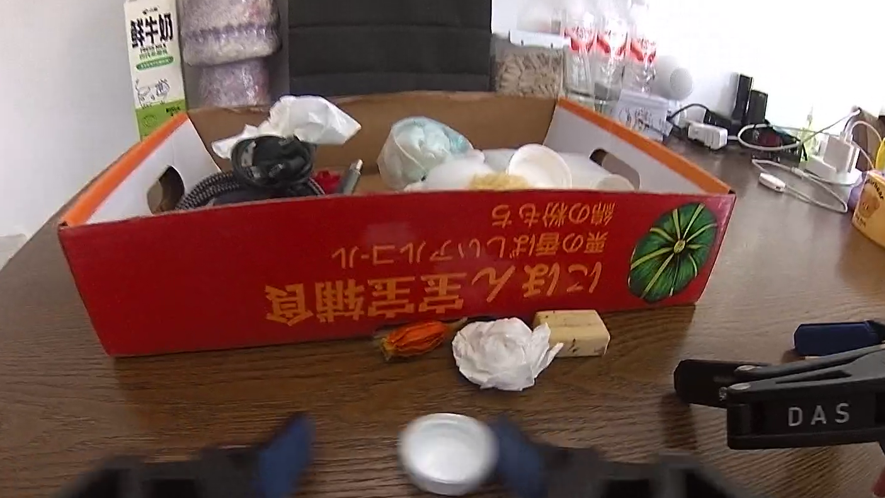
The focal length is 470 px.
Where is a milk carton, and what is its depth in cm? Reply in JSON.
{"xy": [149, 10], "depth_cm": 45.6}
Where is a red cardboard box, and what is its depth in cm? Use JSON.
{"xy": [272, 272], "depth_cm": 18.2}
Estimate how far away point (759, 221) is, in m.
0.364
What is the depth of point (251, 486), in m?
0.080
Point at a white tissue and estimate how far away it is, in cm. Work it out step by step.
Pixel: (502, 354)
Edge pixels: (453, 354), (556, 354)
Size in pixels = 556 − 453 = 103 px
True size ≈ 4.3 cm
Depth = focal length × true size / size in pixels = 470 × 4.3 / 103 = 19.6 cm
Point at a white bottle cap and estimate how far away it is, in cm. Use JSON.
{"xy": [446, 451], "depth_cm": 15.5}
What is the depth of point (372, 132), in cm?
37.4
